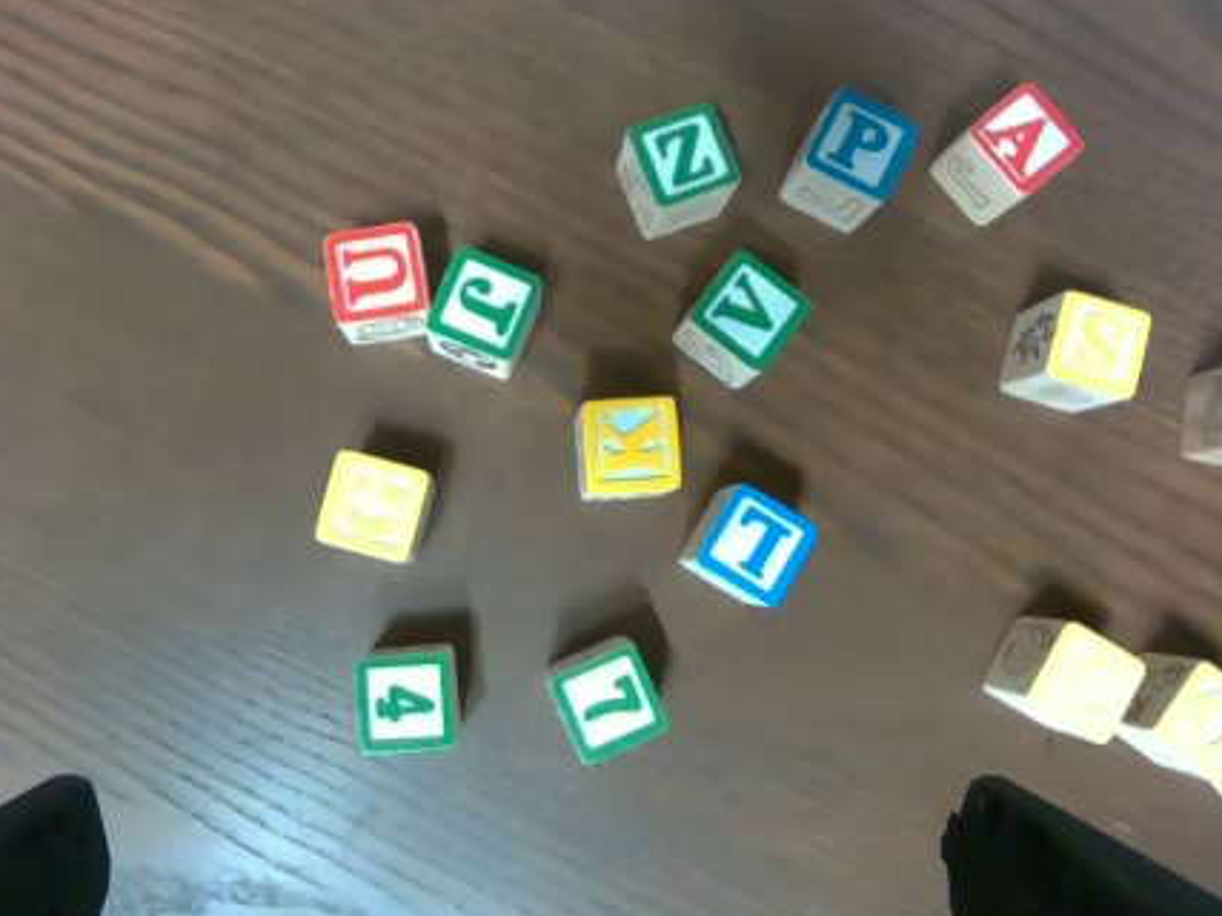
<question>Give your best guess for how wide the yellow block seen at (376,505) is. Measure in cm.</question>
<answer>About 3.1 cm, judging by the image.</answer>
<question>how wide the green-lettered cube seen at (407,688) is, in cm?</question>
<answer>3.0 cm</answer>
